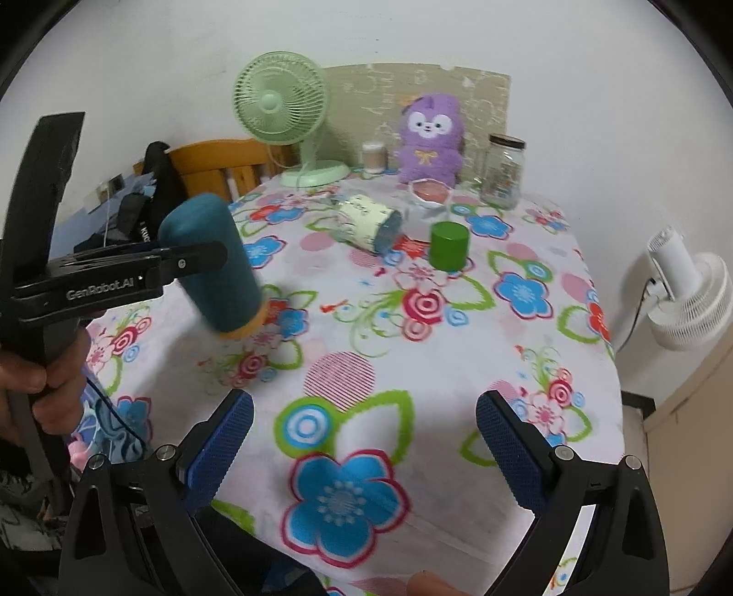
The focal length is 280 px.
**Depth-wise, which is further back, the surface at column 371, row 384 or the surface at column 467, row 527?
[A] the surface at column 467, row 527 [B] the surface at column 371, row 384**
[B] the surface at column 371, row 384

**How far does the surface at column 532, row 132 lie from the point of view of this shot?
[A] 0.447 metres [B] 0.887 metres**
[A] 0.447 metres

**What depth would a depth sensor at the camera report for the surface at column 402, row 509?
[A] 0.105 metres [B] 0.157 metres**
[B] 0.157 metres

**What's farther from the viewpoint: the surface at column 348, row 400 or the surface at column 502, row 284?
[A] the surface at column 502, row 284 [B] the surface at column 348, row 400**
[A] the surface at column 502, row 284

**what depth is the surface at column 332, row 271 at
[A] 0.344 metres [B] 0.100 metres [C] 0.185 metres**
[A] 0.344 metres

**What's the spatial distance between the surface at column 467, row 527 and the surface at column 371, row 384?
[A] 0.139 metres [B] 0.076 metres [C] 0.255 metres [D] 0.468 metres**
[A] 0.139 metres

**Roughly how far is the surface at column 348, row 400 from the surface at column 402, row 509 in the actual scene?
[A] 0.098 metres [B] 0.144 metres**
[A] 0.098 metres

